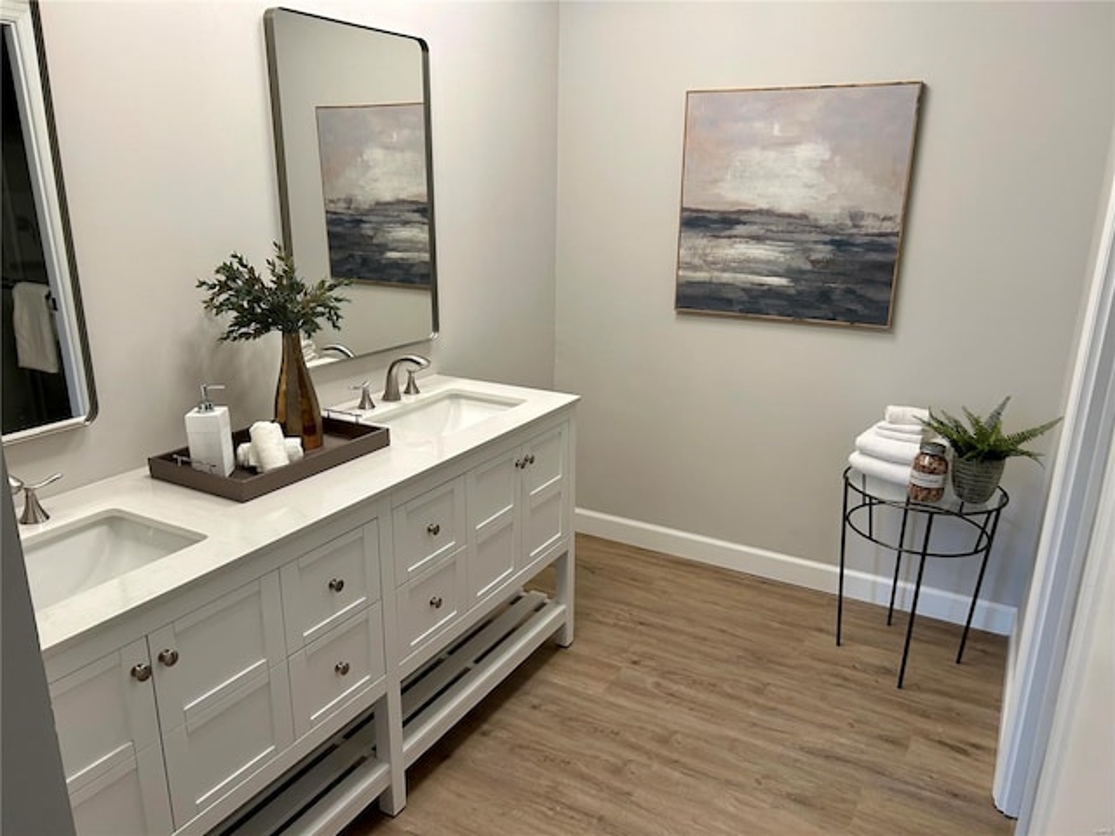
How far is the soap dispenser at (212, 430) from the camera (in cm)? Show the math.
Edges: (202, 384), (214, 474)
Actual size ≈ 19.3 cm
Apparent size = √((214 − 202)² + (474 − 384)²) = 91 px
Focal length ≈ 810 px
Distance = focal length × actual size / apparent size = 810 × 19.3 / 91 = 171.8 cm
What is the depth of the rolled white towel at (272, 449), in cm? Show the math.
Edges: (259, 421), (271, 470)
Actual size ≈ 11.0 cm
Apparent size = √((271 − 259)² + (470 − 421)²) = 50 px
Distance = focal length × actual size / apparent size = 810 × 11.0 / 50 = 178.2 cm
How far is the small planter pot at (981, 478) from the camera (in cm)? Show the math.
Edges: (950, 474), (1003, 474)
Actual size ≈ 14.9 cm
Apparent size = 1003 − 950 = 53 px
Distance = focal length × actual size / apparent size = 810 × 14.9 / 53 = 227.7 cm
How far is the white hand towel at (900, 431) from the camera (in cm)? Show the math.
Edges: (872, 429), (923, 435)
Actual size ≈ 15.8 cm
Apparent size = √((923 − 872)² + (435 − 429)²) = 51 px
Distance = focal length × actual size / apparent size = 810 × 15.8 / 51 = 250.9 cm
